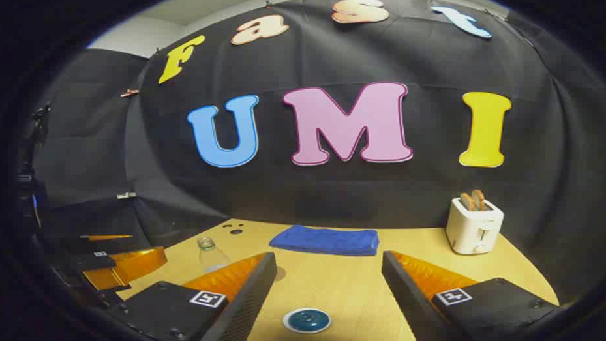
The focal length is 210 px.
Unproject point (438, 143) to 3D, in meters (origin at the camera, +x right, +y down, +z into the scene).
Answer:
(0.397, -0.104, 0.548)

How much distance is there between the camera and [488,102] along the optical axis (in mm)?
447

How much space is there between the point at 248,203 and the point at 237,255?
24.8cm

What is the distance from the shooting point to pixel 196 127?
801 mm

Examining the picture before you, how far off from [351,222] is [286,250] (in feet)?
0.821

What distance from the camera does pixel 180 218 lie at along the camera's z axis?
97.0cm

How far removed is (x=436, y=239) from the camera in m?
0.601

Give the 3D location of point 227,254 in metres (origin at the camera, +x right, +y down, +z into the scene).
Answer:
(-0.272, 0.322, 0.665)

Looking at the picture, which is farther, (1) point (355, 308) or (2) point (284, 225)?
(2) point (284, 225)

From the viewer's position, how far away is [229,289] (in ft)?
0.296

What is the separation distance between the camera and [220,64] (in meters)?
0.722

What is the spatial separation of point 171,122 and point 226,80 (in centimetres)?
36.0

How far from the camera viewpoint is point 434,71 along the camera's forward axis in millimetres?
498

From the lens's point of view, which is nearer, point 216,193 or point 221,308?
point 221,308

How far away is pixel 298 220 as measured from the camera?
0.784m

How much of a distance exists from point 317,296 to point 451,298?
44.4cm

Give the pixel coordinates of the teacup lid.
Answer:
(306, 320)

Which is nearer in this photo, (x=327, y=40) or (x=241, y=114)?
(x=327, y=40)
